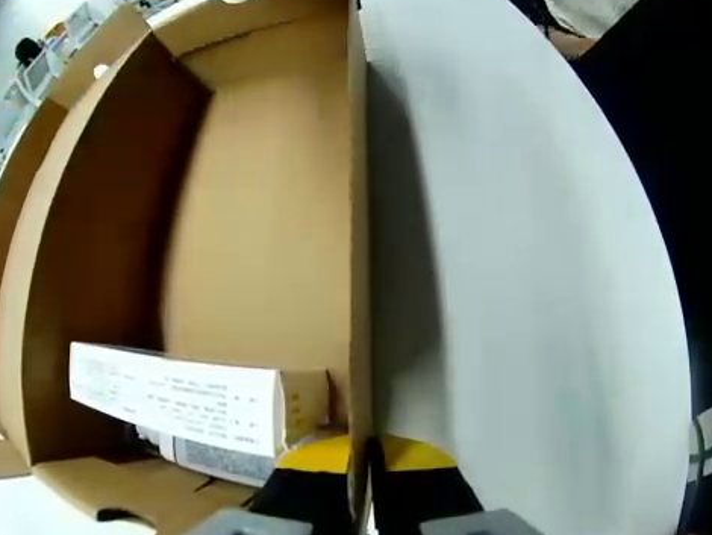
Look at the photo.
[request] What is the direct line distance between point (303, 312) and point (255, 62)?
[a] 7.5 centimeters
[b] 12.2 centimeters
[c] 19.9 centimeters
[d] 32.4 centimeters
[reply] [c] 19.9 centimeters
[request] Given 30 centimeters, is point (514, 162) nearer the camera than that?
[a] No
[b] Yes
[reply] [b] Yes
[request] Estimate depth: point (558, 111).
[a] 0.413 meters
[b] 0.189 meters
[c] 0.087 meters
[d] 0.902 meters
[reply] [b] 0.189 meters
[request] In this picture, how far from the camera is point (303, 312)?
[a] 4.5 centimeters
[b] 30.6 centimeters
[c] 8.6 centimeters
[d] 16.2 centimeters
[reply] [d] 16.2 centimeters
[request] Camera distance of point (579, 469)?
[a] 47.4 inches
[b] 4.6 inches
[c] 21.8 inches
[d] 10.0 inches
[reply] [b] 4.6 inches
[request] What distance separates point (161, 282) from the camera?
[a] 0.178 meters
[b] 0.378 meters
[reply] [a] 0.178 meters
